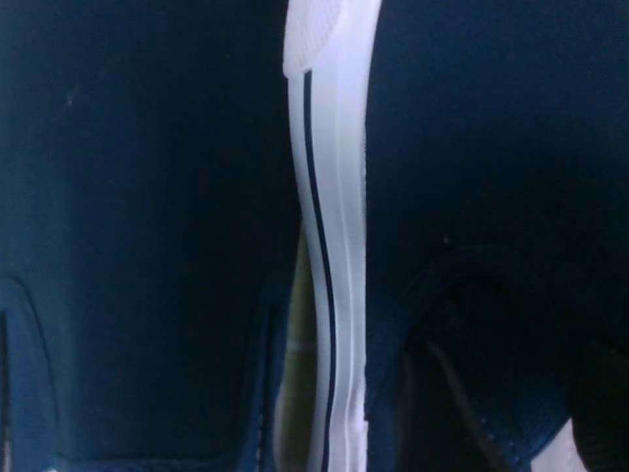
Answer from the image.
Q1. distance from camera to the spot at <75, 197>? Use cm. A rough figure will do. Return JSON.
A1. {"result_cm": 11}

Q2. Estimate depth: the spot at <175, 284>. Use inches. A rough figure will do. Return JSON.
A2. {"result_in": 4}

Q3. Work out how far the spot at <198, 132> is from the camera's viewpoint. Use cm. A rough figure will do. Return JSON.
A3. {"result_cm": 12}

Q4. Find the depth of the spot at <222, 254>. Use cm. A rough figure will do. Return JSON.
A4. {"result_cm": 12}

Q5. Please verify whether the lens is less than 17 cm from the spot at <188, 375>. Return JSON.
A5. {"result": true}

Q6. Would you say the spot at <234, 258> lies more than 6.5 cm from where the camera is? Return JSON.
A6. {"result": true}

